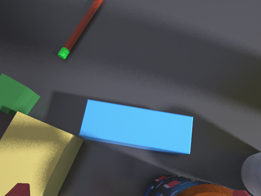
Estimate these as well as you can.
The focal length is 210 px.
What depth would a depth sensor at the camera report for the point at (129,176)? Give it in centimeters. The point at (129,176) sits about 24 cm away.
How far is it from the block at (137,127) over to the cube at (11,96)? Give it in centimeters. Looks like 14 cm.
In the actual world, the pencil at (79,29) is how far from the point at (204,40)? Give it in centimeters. Roughly 17 cm in a straight line.
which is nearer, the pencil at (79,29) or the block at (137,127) It's the block.
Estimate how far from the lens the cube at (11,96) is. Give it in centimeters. Looks like 23 cm.
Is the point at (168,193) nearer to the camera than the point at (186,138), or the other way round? Pretty sure it's the point at (168,193).
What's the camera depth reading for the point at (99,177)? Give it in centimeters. Its depth is about 24 cm.
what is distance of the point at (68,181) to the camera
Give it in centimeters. It's 23 cm away.
